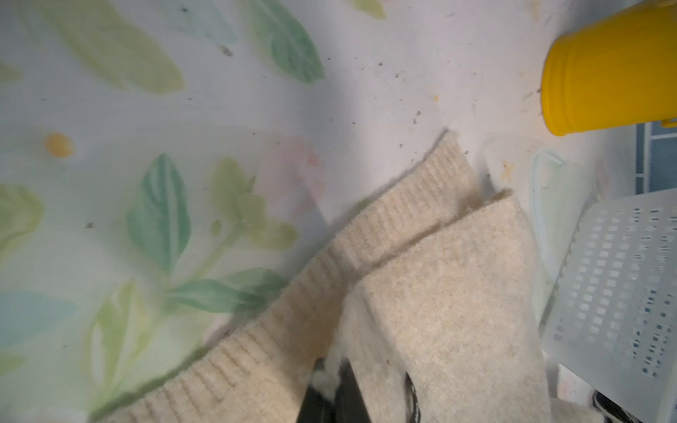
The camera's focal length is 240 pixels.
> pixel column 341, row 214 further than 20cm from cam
Nope.
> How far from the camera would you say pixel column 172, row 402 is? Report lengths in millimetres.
115
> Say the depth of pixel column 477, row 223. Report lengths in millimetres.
185
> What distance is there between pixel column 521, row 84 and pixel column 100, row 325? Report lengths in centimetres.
33.8
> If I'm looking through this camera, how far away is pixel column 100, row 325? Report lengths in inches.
4.1
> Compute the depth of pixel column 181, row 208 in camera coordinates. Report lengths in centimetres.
11.2
